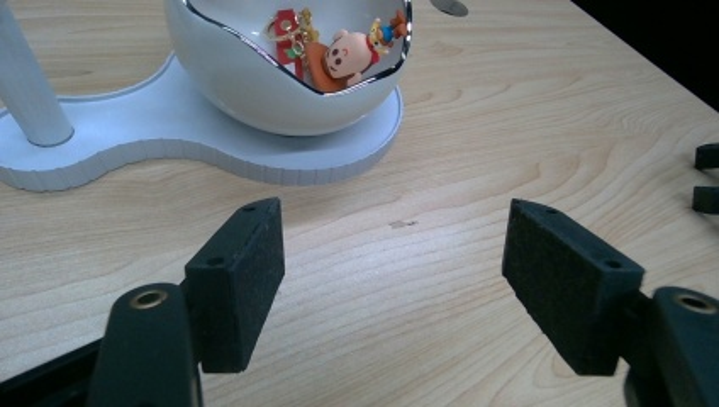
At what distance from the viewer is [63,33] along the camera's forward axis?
262 mm

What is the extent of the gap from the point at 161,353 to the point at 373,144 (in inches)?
8.18

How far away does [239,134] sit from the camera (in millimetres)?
225

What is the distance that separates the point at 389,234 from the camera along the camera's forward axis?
0.224m

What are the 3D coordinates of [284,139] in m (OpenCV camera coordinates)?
(-0.048, -0.040, 0.232)

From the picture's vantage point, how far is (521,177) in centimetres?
28.5

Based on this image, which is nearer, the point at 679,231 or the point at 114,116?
the point at 114,116

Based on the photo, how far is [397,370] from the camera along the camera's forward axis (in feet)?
0.584

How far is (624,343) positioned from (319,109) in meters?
0.154

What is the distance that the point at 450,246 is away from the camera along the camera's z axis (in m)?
0.229

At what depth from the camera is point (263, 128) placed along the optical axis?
201mm

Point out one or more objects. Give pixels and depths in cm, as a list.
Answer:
- stand ahead [326, 160]: 22.9 cm

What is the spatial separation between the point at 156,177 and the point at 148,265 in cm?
5.6

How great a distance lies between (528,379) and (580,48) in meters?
0.437

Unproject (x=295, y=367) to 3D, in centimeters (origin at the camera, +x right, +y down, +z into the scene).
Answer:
(-2.9, 7.5, 16.9)

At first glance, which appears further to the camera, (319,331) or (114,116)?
(114,116)

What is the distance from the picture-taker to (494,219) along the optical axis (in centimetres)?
25.2
